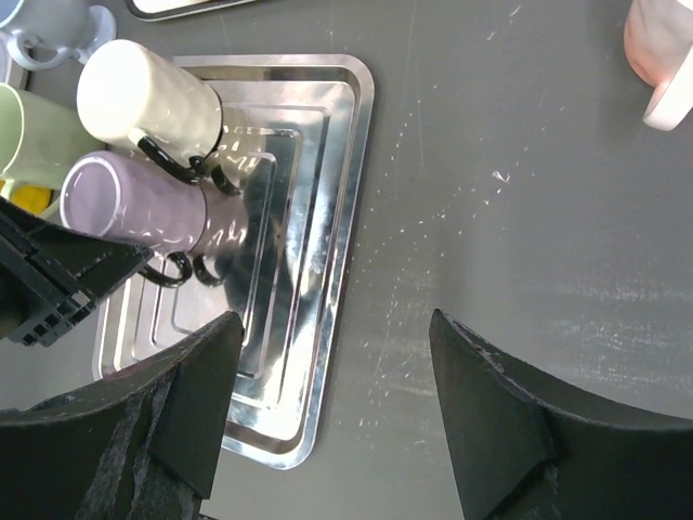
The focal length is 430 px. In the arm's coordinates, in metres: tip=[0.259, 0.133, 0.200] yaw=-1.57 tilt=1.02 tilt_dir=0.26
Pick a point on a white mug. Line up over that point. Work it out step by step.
White mug: at (135, 96)
Going straight down, the gripper lands at: (432, 312)
Gap right in the picture ~ -0.206 m
Gap up in the picture ~ 0.162 m
Picture right, in the arm's axes = (cos(yaw), sin(yaw)) = (cos(-1.57), sin(-1.57)) = (0.001, -1.000)
Picture up, in the arm's axes = (-sin(yaw), cos(yaw)) = (1.000, 0.001)
Move = gap right * picture right + gap up * picture up = -0.206 * (0.001, -1.000) + 0.162 * (1.000, 0.001) = (0.162, 0.206) m
Goal = tip + move = (0.259, 0.133) + (0.162, 0.206) = (0.421, 0.339) m
Length of the move = sqrt(0.162**2 + 0.206**2) = 0.262 m
Lined up before the move (within 0.02 m)? 0.262 >= 0.02, so no
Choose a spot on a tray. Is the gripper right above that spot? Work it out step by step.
Tray: at (306, 103)
Going straight down, the gripper lands at: (432, 312)
Gap right in the picture ~ -0.103 m
Gap up in the picture ~ 0.178 m
Picture right, in the arm's axes = (cos(yaw), sin(yaw)) = (cos(-1.57), sin(-1.57)) = (0.001, -1.000)
Picture up, in the arm's axes = (-sin(yaw), cos(yaw)) = (1.000, 0.001)
Move = gap right * picture right + gap up * picture up = -0.103 * (0.001, -1.000) + 0.178 * (1.000, 0.001) = (0.178, 0.103) m
Goal = tip + move = (0.259, 0.133) + (0.178, 0.103) = (0.437, 0.236) m
Length of the move = sqrt(0.178**2 + 0.103**2) = 0.206 m
Lined up (within 0.02 m)? 0.206 >= 0.02, so no
